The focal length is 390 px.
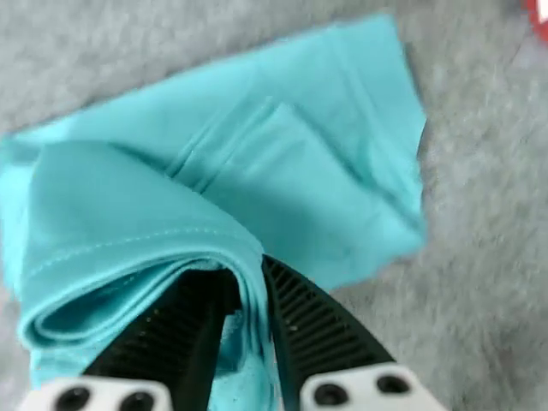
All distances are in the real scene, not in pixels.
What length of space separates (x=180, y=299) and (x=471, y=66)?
0.19 meters

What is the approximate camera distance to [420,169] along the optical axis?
205mm

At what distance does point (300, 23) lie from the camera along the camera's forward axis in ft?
0.62

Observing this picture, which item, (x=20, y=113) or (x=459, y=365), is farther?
(x=459, y=365)

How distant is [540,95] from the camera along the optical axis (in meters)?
0.21

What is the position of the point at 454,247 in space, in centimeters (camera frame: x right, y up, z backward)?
(10.4, -2.6, -21.3)

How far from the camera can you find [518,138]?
0.21 m

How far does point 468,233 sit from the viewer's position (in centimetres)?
21.3

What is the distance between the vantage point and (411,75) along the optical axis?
0.647ft

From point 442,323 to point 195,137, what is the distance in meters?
0.17

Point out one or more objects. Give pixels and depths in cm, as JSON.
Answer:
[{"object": "teal shirt", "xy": [334, 189], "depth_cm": 18.1}]

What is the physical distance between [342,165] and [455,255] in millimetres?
89

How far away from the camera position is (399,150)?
183 mm

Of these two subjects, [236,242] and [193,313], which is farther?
[236,242]

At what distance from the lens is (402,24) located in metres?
0.19

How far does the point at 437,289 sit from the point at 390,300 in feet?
0.09

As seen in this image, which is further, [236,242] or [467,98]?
[467,98]

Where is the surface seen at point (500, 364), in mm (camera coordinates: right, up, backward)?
(137, -95, -226)
